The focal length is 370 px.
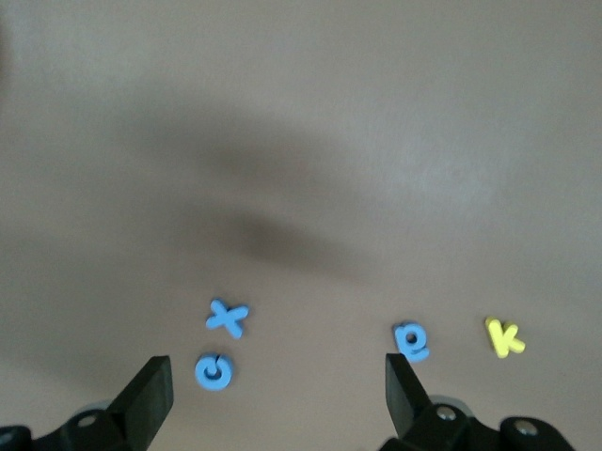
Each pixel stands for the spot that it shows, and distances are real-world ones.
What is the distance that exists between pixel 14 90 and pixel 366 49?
270mm

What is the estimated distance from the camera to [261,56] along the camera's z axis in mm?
265

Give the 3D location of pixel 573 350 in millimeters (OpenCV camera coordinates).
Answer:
(223, 102, 297)

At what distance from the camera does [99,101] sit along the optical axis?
0.277 meters

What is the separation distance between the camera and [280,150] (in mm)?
278

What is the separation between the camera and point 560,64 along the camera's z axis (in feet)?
0.838

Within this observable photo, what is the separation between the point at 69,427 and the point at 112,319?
0.239m

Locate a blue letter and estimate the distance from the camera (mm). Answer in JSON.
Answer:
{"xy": [412, 340], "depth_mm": 302}

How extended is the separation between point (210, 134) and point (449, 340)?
0.837 ft

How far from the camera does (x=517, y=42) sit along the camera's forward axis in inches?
10.00

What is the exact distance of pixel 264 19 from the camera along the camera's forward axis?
10.23 inches

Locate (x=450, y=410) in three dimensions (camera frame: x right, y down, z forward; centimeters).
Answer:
(4.2, 5.2, 10.3)

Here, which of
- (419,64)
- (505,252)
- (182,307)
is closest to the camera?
(419,64)

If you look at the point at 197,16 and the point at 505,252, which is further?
the point at 505,252

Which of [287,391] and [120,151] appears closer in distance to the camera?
[120,151]

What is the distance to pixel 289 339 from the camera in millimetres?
309

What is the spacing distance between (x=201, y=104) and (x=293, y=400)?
260mm

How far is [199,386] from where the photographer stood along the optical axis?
32.3 centimetres
